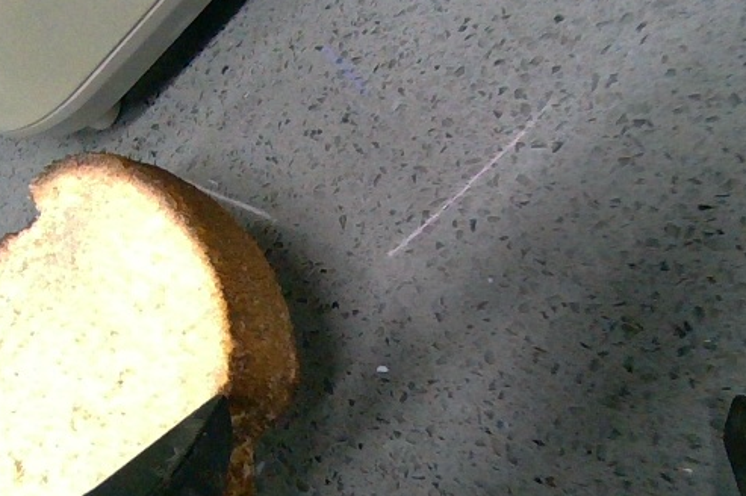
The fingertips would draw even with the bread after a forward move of 3 centimeters.
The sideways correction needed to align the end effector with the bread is 7 centimeters left.
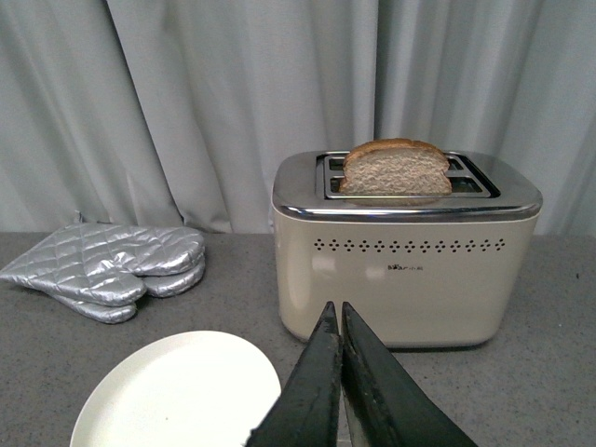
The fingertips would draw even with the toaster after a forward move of 20 centimeters.
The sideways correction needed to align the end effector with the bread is 8 centimeters right.
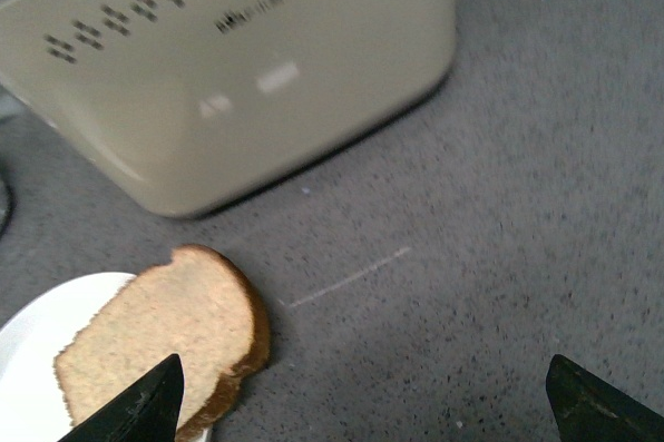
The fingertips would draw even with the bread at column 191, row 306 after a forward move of 13 centimeters.
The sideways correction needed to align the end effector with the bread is 8 centimeters left.
